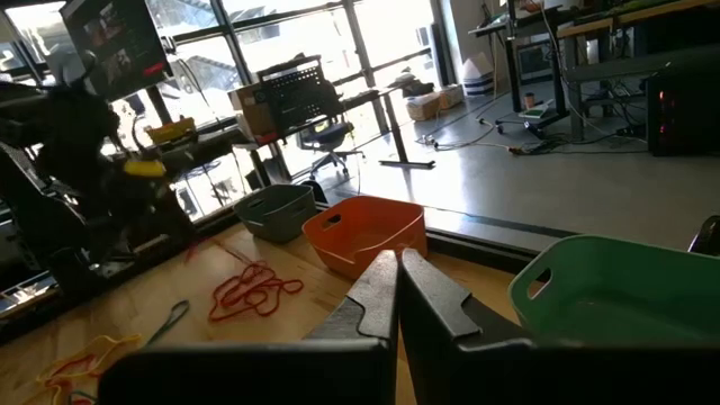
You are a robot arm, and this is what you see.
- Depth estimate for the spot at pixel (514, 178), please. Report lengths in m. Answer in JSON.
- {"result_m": 2.61}
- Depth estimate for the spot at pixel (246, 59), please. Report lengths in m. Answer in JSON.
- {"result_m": 3.67}
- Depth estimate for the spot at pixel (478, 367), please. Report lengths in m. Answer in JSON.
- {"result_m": 0.05}
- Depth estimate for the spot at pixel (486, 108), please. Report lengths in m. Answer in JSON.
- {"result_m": 4.54}
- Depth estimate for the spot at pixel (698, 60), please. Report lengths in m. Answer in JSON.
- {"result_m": 2.06}
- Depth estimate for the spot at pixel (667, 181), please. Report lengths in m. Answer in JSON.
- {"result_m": 1.98}
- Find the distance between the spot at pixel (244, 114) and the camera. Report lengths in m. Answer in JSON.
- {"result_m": 2.25}
